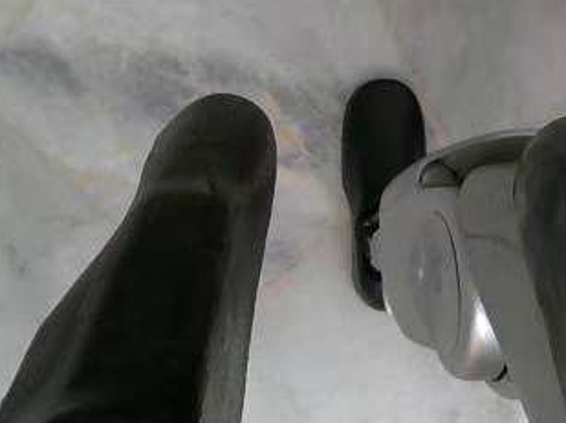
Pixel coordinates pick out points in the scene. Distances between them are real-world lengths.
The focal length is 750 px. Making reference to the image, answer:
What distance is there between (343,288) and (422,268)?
13.13 inches

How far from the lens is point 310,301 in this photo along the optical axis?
67.0 cm

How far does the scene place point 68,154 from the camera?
2.182 feet

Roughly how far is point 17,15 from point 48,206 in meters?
0.169

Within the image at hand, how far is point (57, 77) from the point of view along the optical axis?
0.652 metres

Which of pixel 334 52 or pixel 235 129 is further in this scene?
pixel 334 52

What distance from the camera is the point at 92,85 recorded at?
2.132 feet

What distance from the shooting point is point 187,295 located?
0.212 feet

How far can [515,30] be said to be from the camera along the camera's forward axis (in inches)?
24.22

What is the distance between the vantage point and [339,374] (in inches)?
26.82

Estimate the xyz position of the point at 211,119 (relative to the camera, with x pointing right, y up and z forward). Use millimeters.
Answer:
(-9, 12, 97)

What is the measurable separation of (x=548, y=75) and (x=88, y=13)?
0.402 m

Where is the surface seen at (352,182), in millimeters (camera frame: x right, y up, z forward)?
(59, 25, 629)

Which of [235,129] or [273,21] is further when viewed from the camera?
[273,21]

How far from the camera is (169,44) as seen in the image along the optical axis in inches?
25.04

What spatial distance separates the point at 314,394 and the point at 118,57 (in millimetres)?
345

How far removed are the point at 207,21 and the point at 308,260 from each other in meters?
0.227

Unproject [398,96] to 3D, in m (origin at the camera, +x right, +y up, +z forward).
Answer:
(0.097, 0.097, 0.613)

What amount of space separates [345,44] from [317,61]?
28 mm

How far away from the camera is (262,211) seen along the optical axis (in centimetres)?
9.8
